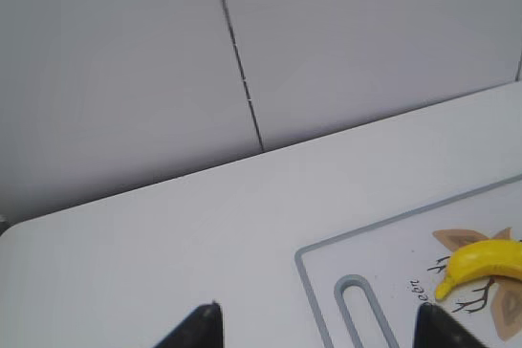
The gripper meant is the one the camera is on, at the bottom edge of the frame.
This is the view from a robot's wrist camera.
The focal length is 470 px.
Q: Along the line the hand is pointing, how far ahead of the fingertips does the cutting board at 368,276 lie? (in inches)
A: 14.2 in.
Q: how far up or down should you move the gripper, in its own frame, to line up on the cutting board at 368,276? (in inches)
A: 6.8 in down.
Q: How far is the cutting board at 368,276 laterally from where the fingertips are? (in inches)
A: 2.4 in right.
